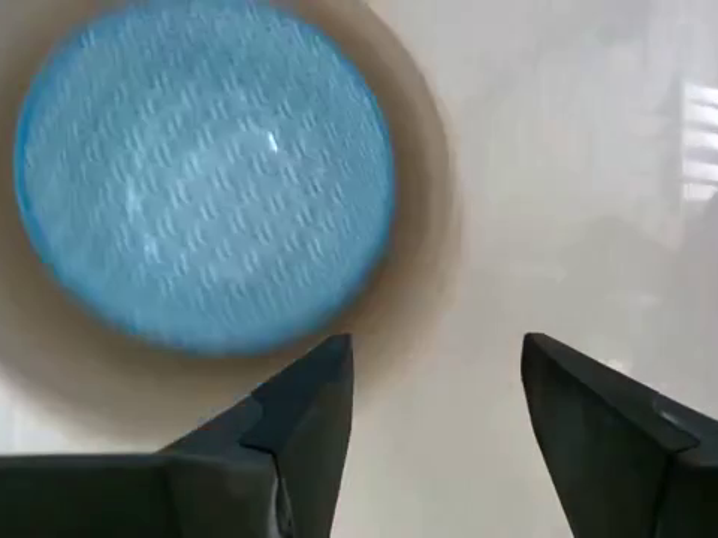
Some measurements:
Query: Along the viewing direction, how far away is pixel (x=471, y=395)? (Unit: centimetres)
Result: 26.7 cm
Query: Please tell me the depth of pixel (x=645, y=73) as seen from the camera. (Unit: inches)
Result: 11.8 in
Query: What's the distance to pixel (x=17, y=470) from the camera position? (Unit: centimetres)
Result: 3.7 cm
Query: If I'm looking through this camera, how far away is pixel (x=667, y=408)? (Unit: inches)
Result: 2.6 in
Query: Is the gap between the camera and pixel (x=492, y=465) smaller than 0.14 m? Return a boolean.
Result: false
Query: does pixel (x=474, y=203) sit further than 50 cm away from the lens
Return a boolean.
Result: false
